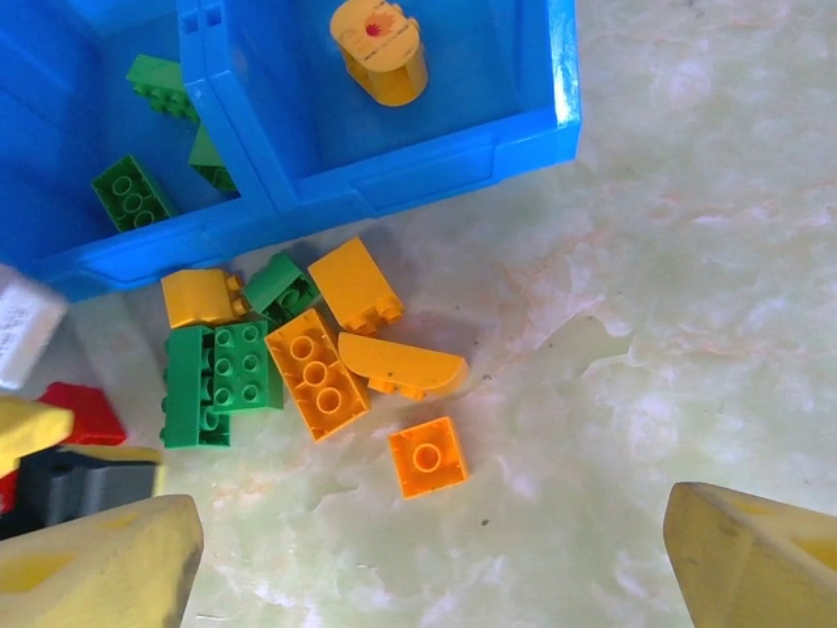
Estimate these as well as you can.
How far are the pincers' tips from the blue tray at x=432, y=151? 19.2 cm
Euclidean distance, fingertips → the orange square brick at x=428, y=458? 15.7 cm
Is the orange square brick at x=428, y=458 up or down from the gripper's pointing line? down
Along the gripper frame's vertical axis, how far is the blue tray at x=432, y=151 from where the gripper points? up by 4.1 cm
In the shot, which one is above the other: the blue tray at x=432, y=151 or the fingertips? the blue tray at x=432, y=151
